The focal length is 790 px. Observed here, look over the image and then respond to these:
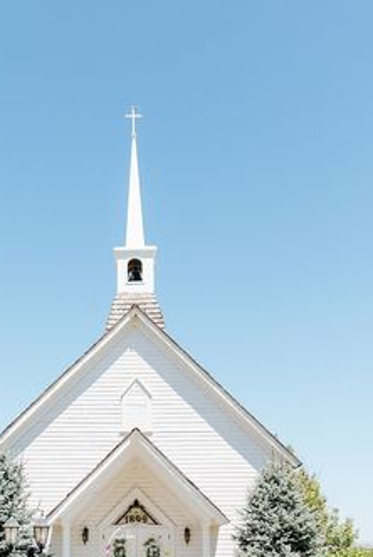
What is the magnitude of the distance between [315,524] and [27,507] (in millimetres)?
8602

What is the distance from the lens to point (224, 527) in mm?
24684

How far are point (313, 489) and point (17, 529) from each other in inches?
1007

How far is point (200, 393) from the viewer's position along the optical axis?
26.0 metres

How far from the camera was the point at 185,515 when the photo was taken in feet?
79.9

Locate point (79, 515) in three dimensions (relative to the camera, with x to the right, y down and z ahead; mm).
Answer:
(-3304, 7386, 24090)

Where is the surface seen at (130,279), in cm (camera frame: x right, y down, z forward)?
(-210, 11, 2891)

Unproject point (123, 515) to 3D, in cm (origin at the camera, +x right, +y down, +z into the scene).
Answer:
(-195, 734, 2404)

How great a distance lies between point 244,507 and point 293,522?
6.94ft

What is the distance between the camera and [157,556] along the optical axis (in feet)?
79.4

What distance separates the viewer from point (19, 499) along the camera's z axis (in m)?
23.3

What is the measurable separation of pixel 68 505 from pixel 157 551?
11.9ft

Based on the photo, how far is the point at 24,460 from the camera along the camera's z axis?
24853 mm

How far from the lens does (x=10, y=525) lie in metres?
12.5

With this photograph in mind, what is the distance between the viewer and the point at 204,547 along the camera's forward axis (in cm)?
2305

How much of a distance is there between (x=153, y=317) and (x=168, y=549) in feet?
25.6

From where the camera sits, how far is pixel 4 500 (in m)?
22.9

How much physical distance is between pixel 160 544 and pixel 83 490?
138 inches
